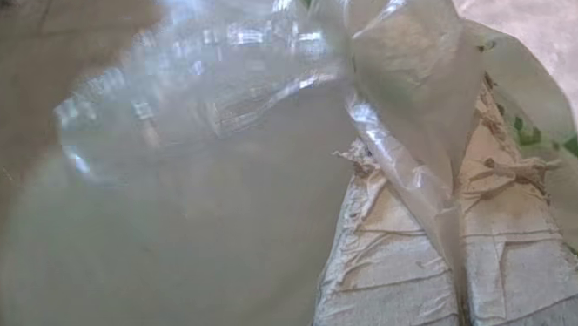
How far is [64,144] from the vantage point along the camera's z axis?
1.042 m

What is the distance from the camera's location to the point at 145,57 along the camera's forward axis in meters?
1.130

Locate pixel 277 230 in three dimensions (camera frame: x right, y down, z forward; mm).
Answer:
(-15, 98, 856)

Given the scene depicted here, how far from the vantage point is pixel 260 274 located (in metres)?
0.826

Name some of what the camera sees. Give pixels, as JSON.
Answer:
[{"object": "bag", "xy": [365, 39]}]

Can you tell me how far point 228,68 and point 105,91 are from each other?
0.231 meters

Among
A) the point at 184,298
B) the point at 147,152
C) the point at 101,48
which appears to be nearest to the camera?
the point at 184,298

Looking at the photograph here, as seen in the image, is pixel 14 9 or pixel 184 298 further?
pixel 14 9

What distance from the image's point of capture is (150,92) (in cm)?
106.3

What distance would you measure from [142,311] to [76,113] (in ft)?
1.383

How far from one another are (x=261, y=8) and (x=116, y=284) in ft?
1.934

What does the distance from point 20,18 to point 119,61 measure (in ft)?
0.965

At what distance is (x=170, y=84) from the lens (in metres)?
1.065

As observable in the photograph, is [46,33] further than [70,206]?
Yes

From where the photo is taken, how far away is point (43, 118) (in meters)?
1.087

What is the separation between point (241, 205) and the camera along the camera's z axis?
895 mm

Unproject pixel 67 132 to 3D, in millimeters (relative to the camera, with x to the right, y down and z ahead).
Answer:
(-382, -58, 1057)

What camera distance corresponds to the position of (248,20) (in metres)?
1.131
